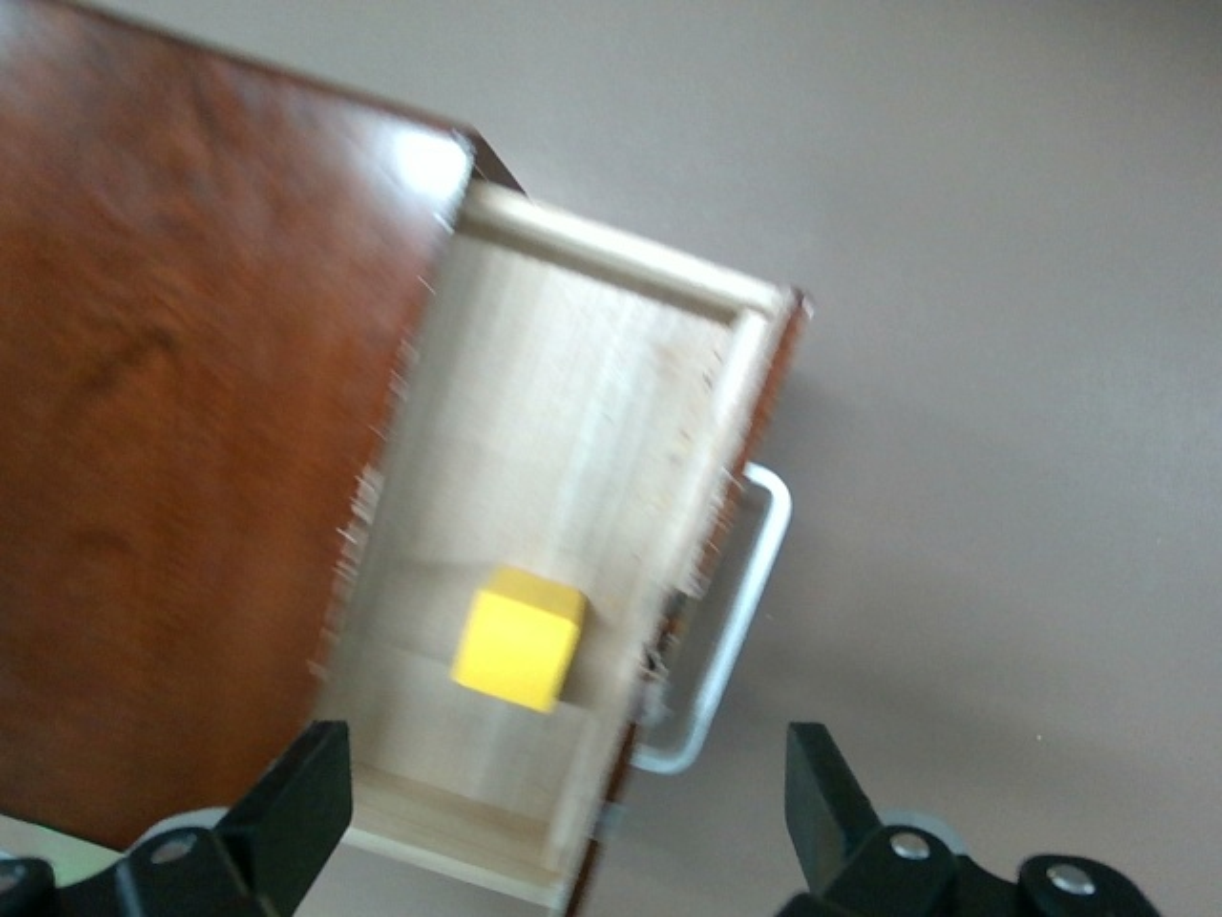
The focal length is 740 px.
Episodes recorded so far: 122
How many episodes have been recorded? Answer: 122 episodes
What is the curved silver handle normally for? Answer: Pulling the drawer open or closed
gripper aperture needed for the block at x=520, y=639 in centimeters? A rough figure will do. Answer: 5 cm
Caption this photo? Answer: A robot gripper hovers by an open wooden drawer with a yellow block inside.
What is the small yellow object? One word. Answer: Block
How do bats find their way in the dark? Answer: Many bats use echolocation, making calls and listening for the echoes.
